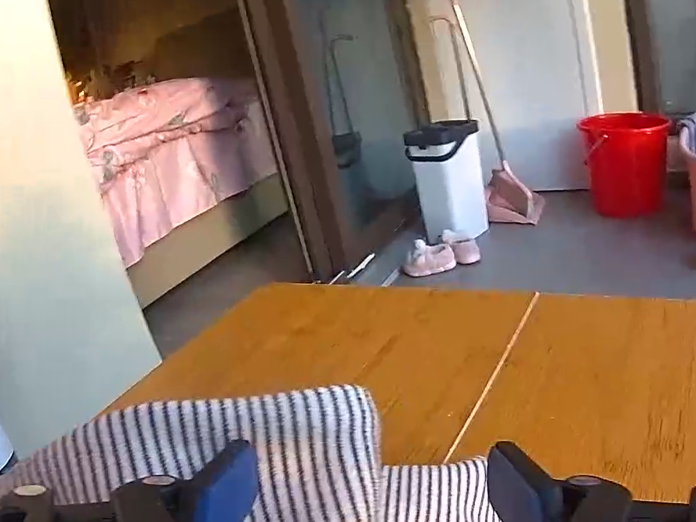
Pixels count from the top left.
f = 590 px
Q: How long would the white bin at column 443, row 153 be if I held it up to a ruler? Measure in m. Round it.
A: 0.3 m.
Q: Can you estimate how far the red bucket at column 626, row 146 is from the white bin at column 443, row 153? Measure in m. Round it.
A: 0.6 m.
